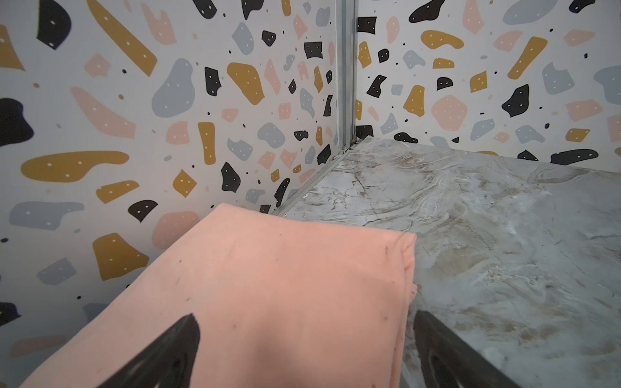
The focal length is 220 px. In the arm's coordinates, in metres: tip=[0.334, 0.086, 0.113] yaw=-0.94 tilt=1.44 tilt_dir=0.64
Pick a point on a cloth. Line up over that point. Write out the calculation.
Cloth: at (296, 294)
Spot straight below the gripper: (312, 379)
Offset right in the picture ~ -0.010 m
Offset up in the picture ~ 0.049 m
Picture right, in the arm's axes = (cos(yaw), sin(yaw)) = (cos(-0.94), sin(-0.94)) = (0.590, -0.808)
Picture up, in the arm's axes = (-sin(yaw), cos(yaw)) = (0.808, 0.590)
Move = offset right * picture right + offset up * picture up = -0.010 * (0.590, -0.808) + 0.049 * (0.808, 0.590) = (0.034, 0.037) m
New position = tip + move = (0.334, 0.086) + (0.034, 0.037) = (0.368, 0.123) m
Distance to move = sqrt(0.034**2 + 0.037**2) = 0.050 m
Already lined up (within 0.02 m)? 0.050 >= 0.02, so no
